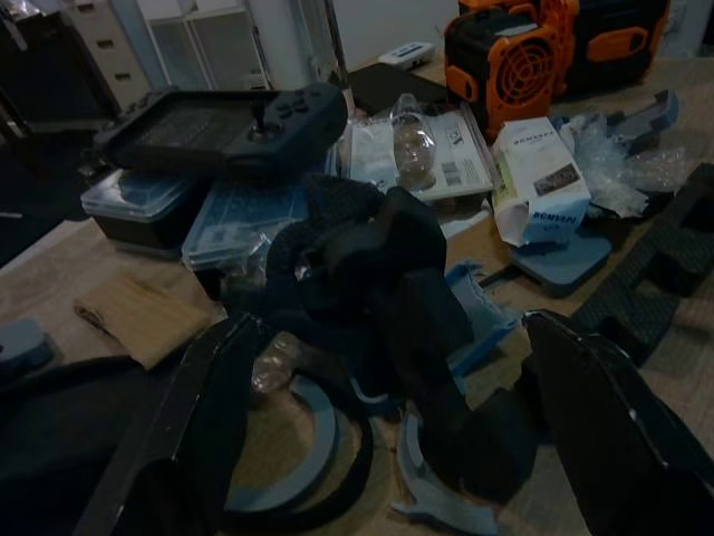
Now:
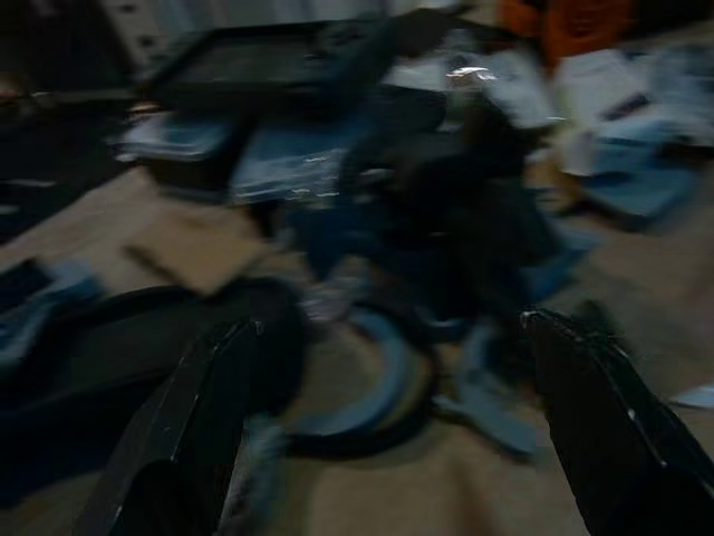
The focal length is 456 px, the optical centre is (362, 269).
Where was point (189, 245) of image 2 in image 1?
[137, 310]
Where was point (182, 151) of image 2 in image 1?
[134, 212]
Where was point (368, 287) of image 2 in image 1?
[307, 357]
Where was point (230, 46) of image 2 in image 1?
[187, 109]
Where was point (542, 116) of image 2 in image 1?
[482, 180]
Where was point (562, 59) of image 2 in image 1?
[501, 124]
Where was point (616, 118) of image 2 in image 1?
[545, 193]
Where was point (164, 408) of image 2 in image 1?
on the gripper
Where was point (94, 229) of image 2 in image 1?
[48, 286]
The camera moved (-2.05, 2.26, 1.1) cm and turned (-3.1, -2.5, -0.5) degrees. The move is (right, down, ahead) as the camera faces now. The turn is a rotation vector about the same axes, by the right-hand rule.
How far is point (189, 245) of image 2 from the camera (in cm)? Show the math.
In image 1: (137, 310)
Lens distortion: small
With the camera's turn undone = (137, 310) rotated by (3.1, 2.5, 0.5) degrees = (162, 283)
Disparity in y = 283 - 245 = 38 px
Pixels from centre = 283 - 269 = 14 px
Depth = (focal length · move down - pixels from centre · move ahead) / disparity = (456 · 2.26 - 14 · 1.1) / 38 = (1030.56 - 15.4) / 38 = 1015.16 / 38 = 26.7 cm
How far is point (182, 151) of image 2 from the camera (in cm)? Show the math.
In image 1: (134, 212)
Lens distortion: small
With the camera's turn undone = (134, 212) rotated by (3.1, 2.5, 0.5) degrees = (157, 186)
Disparity in y = 186 - 151 = 35 px
Pixels from centre = 186 - 269 = -83 px
Depth = (focal length · move down - pixels from centre · move ahead) / disparity = (456 · 2.26 - (-83) · 1.1) / 35 = (1030.56 - (-91.3)) / 35 = 1121.86 / 35 = 32.1 cm
